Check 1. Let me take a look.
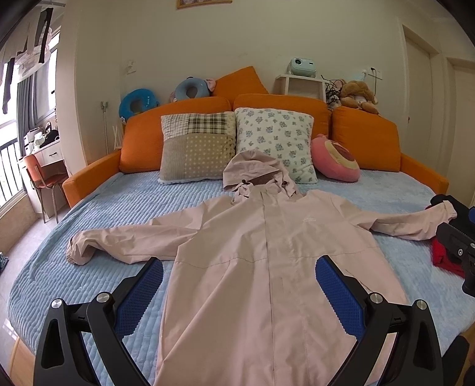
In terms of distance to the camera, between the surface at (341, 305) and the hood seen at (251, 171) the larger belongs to the hood seen at (251, 171).
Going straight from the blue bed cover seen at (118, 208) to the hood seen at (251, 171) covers 23.6 inches.
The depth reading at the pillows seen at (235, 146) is 36.7 inches.
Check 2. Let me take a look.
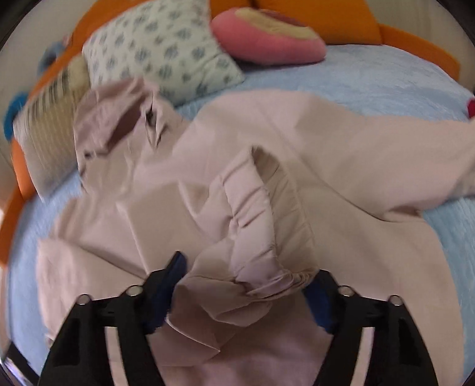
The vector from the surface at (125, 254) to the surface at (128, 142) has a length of 9.5 inches.
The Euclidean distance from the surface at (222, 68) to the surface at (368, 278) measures 18.2 inches.
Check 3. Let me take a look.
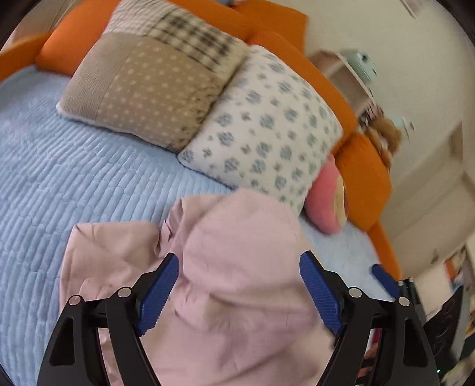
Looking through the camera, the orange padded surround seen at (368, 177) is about 33.4 inches away.
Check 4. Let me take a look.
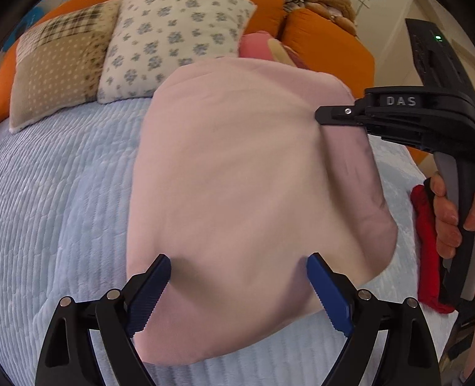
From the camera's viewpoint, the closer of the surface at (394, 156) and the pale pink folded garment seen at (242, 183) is the pale pink folded garment seen at (242, 183).
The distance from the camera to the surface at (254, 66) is 6.8 inches.
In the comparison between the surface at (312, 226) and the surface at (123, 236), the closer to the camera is the surface at (312, 226).
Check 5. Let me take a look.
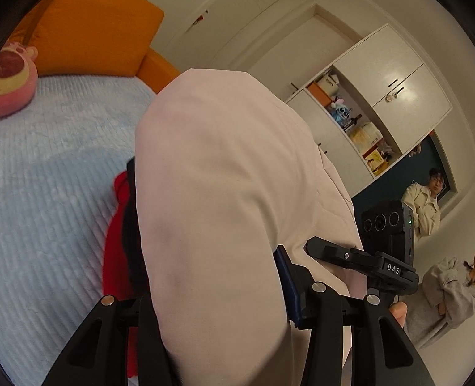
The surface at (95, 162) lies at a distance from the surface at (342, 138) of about 71.1 inches.
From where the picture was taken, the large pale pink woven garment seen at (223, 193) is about 3.4 inches away.
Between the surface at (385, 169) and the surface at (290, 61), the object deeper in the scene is the surface at (290, 61).
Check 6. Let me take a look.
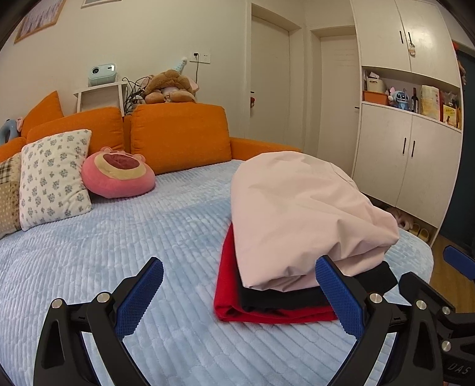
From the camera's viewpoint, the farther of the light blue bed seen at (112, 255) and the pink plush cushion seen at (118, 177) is the pink plush cushion.
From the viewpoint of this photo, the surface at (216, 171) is 39.8 inches away.
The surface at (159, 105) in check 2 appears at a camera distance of 10.2 inches.
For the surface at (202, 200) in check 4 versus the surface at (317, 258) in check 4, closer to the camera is the surface at (317, 258) in check 4.
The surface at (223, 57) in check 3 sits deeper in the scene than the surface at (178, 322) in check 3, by 6.4 inches.
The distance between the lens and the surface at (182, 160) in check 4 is 5.3 inches.
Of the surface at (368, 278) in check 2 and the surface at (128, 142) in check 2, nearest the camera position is the surface at (368, 278) in check 2.
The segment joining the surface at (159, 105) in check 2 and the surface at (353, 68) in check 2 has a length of 19.1 inches.
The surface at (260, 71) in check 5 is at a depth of 86.1 inches.
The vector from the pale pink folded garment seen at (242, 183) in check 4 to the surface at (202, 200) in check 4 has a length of 1.1 inches.
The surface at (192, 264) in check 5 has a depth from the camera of 2.8 inches.
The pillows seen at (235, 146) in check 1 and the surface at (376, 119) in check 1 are 41.1 inches apart.
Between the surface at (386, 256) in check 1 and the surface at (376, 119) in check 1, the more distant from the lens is the surface at (376, 119) in check 1.
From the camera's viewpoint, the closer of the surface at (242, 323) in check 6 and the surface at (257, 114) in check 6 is the surface at (242, 323) in check 6.
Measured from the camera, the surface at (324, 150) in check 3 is 20.0 inches away.
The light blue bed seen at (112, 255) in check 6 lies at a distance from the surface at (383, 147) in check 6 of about 80.5 inches.
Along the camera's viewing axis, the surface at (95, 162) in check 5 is 13.3 inches out.
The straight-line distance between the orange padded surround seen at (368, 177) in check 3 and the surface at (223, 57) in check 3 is 36.0 inches.
